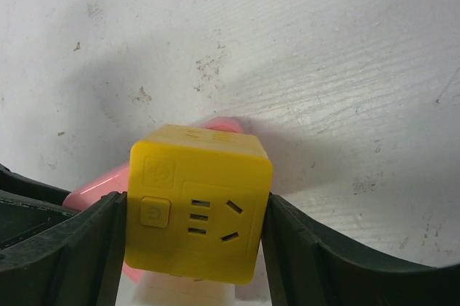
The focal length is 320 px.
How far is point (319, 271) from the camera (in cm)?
7.6
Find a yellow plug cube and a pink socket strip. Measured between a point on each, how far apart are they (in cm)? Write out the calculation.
Yellow plug cube: pixel (200, 169), depth ≈ 12.7 cm
Pink socket strip: pixel (111, 182), depth ≈ 21.1 cm
Gap across the image ≈ 6.0 cm
Depth gap = 21.1 − 12.7 = 8.4 cm
Straight-line distance = √(gap across the image² + depth gap²) = √(6.0² + 8.4²) = 10.3 cm
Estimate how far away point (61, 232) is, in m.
0.093
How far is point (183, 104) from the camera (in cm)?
24.5
